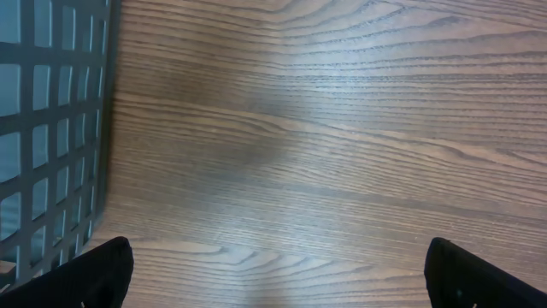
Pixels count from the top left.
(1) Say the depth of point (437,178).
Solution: Estimated at 30.7 cm.
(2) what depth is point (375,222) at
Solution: I'd say 32.1 cm.
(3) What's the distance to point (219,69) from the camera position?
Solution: The depth is 27.5 cm.
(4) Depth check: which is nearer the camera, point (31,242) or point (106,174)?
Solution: Pretty sure it's point (31,242).
